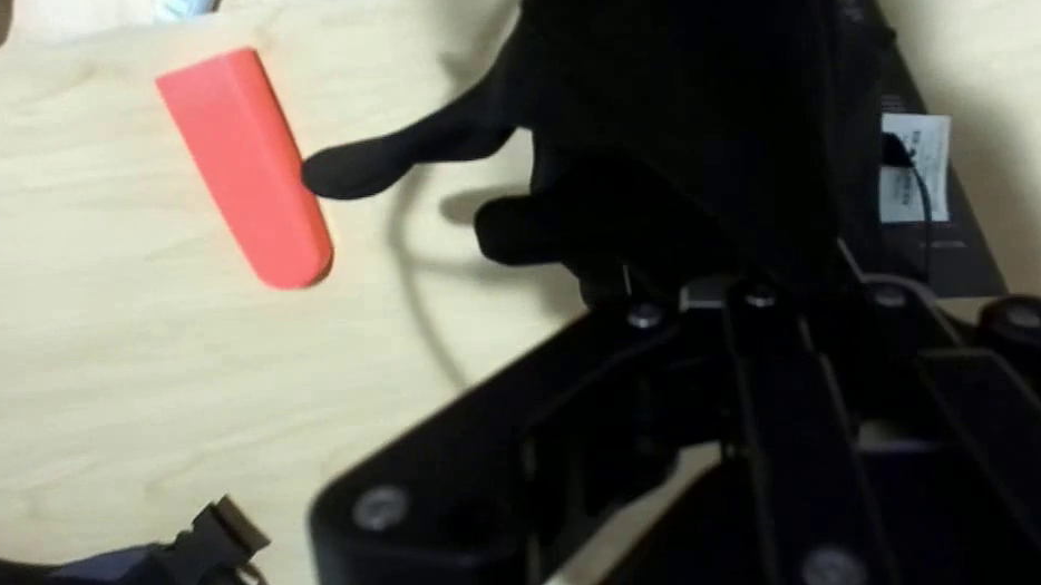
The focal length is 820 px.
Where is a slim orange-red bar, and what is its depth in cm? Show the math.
Position in the image: (247, 168)
Edges: (203, 61), (303, 287)
Size in pixels = √((303 − 203)² + (287 − 61)²) = 247 px
Real size ≈ 10.7 cm
Depth = focal length × real size ÷ size in pixels = 820 × 10.7 ÷ 247 = 35.5 cm
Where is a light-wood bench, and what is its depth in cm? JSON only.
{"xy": [64, 363], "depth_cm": 40.6}
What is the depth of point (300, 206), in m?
0.362
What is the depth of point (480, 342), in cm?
39.5
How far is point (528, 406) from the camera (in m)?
0.101
